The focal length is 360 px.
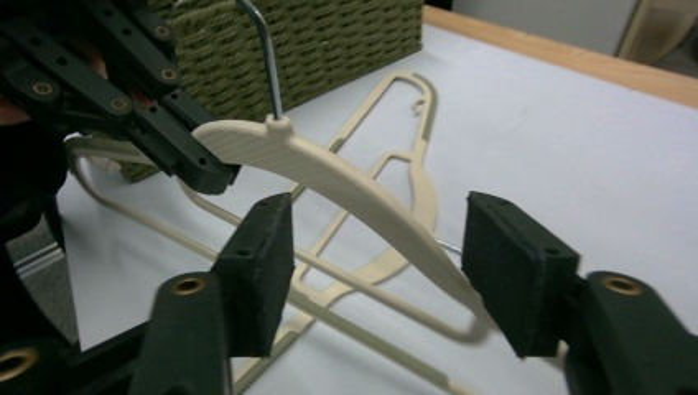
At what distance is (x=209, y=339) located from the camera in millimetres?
55

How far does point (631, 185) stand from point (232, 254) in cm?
30.2

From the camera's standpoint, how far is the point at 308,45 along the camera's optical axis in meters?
0.367

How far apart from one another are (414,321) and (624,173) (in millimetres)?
205

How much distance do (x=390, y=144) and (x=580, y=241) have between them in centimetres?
16.9

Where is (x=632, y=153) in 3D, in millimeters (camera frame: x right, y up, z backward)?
(228, 35, -284)

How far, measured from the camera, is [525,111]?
0.342 m

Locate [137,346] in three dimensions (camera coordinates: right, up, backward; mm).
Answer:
(-38, -27, -65)

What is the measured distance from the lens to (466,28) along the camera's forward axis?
1.728 ft

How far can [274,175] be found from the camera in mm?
322

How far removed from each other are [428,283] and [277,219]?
0.164 metres

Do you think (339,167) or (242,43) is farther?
(242,43)

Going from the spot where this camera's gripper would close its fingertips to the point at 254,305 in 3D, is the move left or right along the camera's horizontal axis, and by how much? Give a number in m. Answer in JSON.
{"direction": "left", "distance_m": 0.028}

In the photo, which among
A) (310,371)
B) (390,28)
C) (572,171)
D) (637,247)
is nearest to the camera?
(310,371)

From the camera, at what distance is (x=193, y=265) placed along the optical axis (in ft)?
0.862

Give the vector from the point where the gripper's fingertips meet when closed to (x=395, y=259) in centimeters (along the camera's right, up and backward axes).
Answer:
(2.3, -3.5, -12.8)

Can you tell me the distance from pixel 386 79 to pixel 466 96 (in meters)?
0.092

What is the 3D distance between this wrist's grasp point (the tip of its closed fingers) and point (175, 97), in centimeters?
10.0

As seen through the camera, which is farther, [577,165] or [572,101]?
[572,101]

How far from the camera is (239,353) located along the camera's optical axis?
0.243 feet

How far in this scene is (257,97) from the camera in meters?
0.363

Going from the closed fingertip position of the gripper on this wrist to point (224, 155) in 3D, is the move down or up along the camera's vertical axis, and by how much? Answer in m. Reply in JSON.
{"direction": "up", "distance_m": 0.022}

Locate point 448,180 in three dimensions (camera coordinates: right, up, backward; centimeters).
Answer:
(8.1, 1.4, -29.1)

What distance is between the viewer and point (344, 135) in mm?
347

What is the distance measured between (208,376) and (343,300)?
184 millimetres

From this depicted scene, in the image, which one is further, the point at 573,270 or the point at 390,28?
the point at 390,28

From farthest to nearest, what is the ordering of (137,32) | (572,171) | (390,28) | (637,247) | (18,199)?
(390,28) > (18,199) > (572,171) > (637,247) > (137,32)
